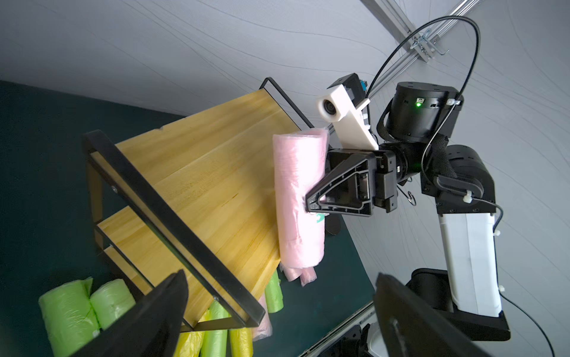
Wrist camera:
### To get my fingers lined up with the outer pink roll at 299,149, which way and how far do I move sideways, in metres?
About 0.018 m to the right.

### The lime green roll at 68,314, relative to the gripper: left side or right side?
Easy: left.

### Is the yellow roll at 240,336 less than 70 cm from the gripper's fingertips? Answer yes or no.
Yes

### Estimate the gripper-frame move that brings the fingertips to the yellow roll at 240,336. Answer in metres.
You'd move 0.089 m to the left, 0.401 m down and 0.172 m forward.

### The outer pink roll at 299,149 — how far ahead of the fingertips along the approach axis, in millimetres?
Looks like 130 mm.

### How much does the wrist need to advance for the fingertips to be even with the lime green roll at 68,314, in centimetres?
12.1 cm or so.

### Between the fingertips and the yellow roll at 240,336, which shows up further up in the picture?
The fingertips are further up in the picture.

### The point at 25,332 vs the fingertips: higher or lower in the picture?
The point at 25,332 is lower in the picture.

